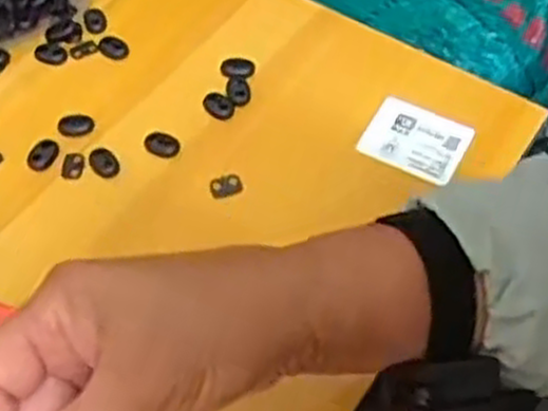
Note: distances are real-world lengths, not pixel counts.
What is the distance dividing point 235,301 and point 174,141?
23.0 centimetres

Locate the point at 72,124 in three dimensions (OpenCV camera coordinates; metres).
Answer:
(-0.124, -0.050, 0.505)

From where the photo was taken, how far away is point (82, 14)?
557mm

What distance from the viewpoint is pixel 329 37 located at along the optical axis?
543 mm

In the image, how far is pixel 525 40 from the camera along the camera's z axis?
0.894 meters

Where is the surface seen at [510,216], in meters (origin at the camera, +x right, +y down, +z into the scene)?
(0.092, 0.004, 0.320)

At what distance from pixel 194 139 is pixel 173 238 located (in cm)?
6.9

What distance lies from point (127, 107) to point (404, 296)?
0.883ft

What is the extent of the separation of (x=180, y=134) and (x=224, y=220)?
0.221 ft

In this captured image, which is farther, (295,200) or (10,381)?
(295,200)

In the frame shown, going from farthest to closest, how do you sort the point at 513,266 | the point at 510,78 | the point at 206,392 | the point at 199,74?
the point at 510,78 → the point at 199,74 → the point at 513,266 → the point at 206,392

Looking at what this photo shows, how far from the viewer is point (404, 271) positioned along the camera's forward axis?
1.008ft

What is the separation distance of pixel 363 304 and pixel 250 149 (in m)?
0.214

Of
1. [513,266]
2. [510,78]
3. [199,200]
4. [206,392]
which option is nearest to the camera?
[206,392]

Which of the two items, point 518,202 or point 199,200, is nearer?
point 518,202

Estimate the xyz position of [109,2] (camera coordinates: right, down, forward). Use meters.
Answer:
(-0.114, -0.140, 0.566)

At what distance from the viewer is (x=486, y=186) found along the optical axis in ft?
1.113

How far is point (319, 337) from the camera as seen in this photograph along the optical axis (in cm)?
29.3

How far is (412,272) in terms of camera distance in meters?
0.308

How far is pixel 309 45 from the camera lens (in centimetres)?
54.1

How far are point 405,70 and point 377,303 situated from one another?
10.40 inches

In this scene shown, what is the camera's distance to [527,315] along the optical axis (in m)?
0.306
